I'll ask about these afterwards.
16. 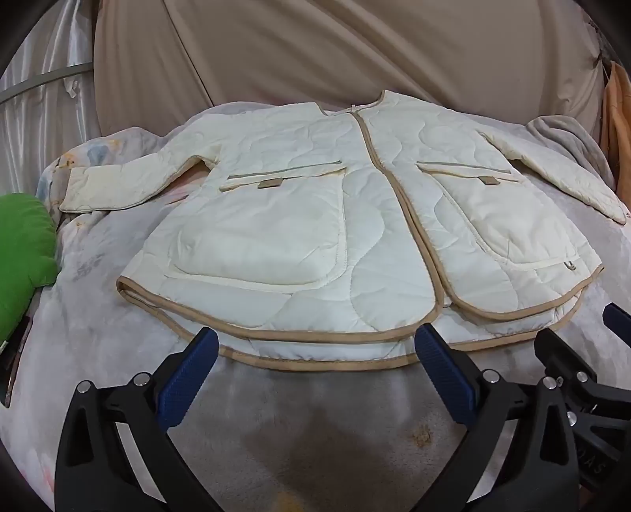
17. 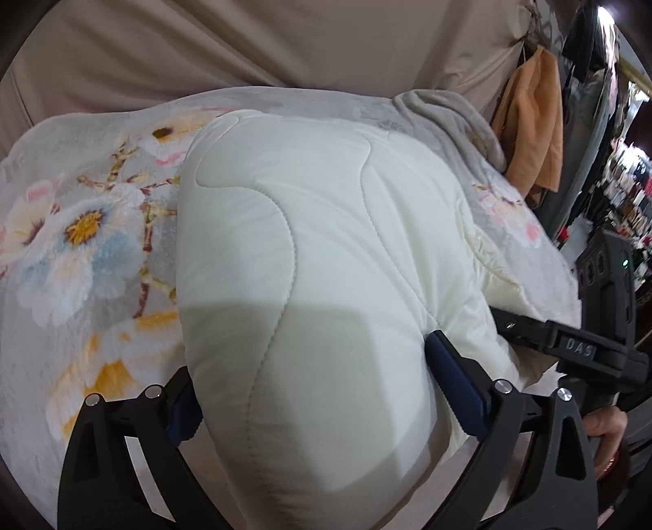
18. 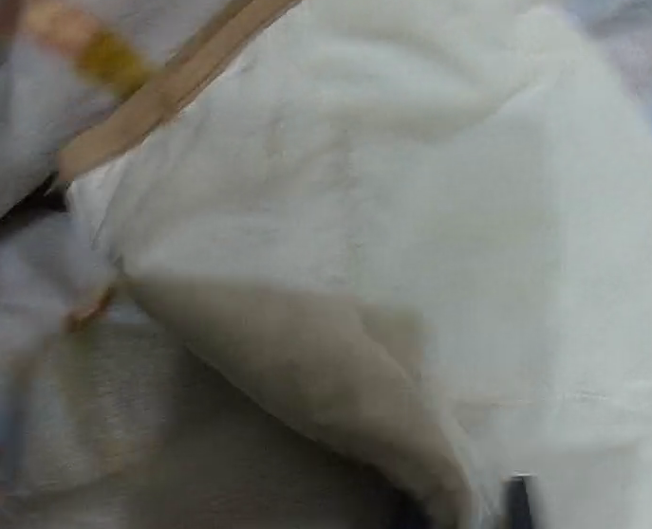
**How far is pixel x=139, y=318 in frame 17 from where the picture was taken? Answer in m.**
About 0.161 m

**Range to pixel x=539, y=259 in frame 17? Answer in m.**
About 0.347 m

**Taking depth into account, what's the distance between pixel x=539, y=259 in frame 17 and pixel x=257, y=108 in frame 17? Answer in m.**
About 0.583 m

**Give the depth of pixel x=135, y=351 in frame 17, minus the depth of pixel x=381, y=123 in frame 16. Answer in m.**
-0.232 m

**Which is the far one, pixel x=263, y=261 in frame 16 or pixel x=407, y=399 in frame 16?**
Pixel x=263, y=261 in frame 16

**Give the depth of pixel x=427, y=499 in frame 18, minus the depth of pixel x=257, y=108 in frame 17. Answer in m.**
-0.258 m

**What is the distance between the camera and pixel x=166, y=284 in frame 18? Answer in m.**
About 0.115 m

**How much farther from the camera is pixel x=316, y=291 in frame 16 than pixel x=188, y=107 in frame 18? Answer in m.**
0.028 m

